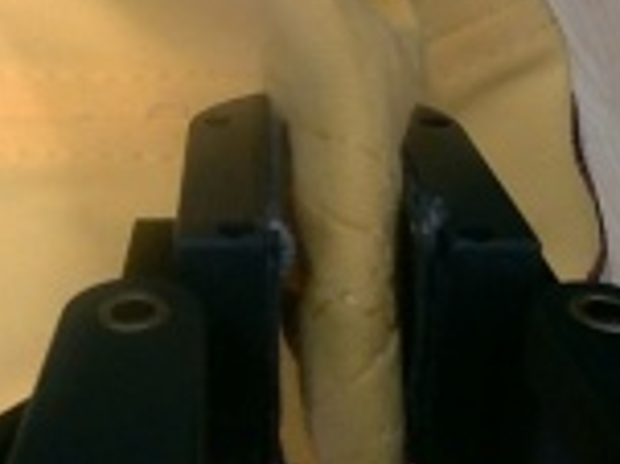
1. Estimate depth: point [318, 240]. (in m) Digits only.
0.09
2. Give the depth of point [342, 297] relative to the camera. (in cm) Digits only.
9
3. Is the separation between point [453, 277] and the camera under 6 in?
Yep.
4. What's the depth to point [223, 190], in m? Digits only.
0.08
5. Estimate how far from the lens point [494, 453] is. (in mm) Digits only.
86
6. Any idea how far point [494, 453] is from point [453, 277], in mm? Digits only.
18
